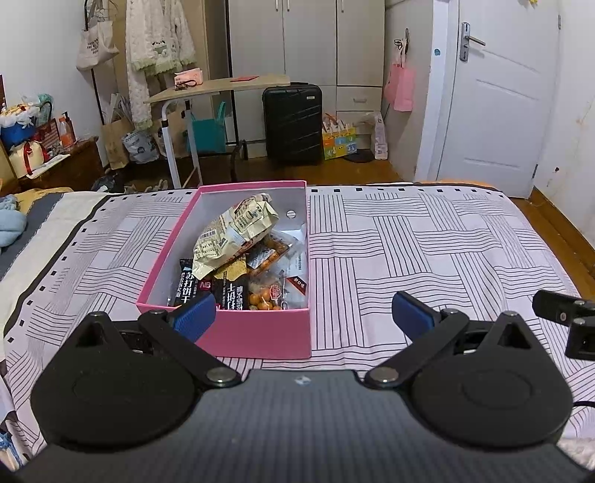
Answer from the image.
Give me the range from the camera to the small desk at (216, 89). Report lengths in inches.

Close to 36.0 inches.

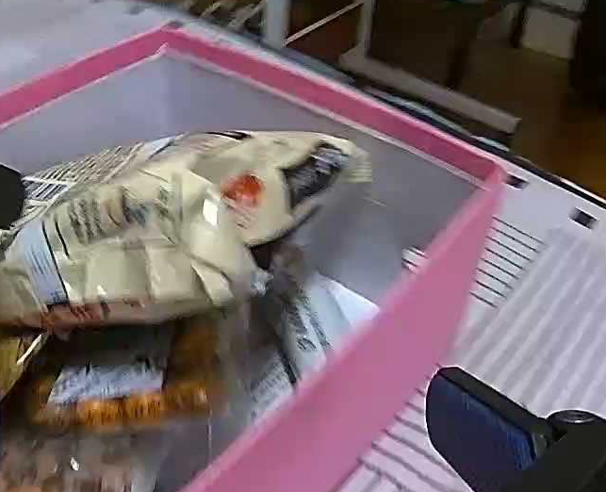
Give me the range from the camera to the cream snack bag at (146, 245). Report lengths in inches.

Close to 8.2 inches.

